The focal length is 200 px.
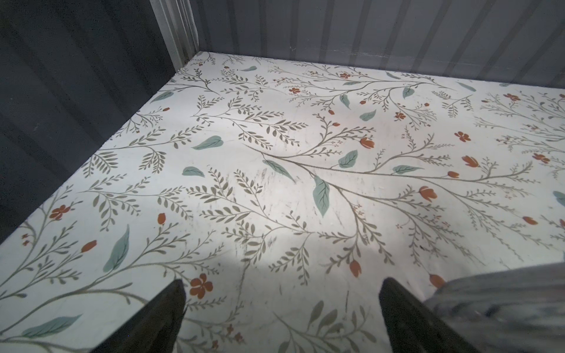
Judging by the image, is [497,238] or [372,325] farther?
[497,238]

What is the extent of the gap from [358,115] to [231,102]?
0.545ft

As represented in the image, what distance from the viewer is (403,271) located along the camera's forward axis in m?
0.141

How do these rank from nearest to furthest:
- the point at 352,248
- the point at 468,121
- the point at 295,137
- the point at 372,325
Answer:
the point at 372,325, the point at 352,248, the point at 295,137, the point at 468,121

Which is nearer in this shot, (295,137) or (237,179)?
(237,179)

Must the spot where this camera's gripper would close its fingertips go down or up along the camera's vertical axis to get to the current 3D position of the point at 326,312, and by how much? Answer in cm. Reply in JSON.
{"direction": "down", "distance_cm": 3.0}

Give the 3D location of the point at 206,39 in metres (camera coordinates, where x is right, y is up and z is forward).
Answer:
(-0.150, 0.254, 0.390)

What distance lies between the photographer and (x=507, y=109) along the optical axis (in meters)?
0.267

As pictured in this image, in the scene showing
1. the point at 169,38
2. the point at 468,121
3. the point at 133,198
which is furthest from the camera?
the point at 169,38

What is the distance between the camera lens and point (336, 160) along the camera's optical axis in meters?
0.205

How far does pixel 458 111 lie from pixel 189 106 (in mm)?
354

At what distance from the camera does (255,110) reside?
25.4 centimetres

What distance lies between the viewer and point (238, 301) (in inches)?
5.07

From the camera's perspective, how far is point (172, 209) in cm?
16.7

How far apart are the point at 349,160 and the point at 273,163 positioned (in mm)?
79

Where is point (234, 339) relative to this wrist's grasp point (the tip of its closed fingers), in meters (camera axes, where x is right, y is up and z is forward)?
(-0.028, -0.039, 0.023)

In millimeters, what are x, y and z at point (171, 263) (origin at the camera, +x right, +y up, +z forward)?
(-80, -58, 142)

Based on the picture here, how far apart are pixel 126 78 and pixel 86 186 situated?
193 millimetres

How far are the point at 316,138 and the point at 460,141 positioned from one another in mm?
166

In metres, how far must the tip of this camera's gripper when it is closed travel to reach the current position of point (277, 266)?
0.049

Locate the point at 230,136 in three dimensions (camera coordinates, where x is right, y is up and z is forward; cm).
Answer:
(-5.9, 4.3, 22.4)

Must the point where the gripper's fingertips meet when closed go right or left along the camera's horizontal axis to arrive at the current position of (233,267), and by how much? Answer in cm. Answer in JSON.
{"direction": "left", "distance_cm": 3.4}

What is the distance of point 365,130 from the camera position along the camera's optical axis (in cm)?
23.5

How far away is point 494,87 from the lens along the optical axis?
30.1cm

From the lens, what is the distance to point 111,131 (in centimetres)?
28.2

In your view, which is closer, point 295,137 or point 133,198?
point 133,198

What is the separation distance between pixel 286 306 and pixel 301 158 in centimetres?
12.4
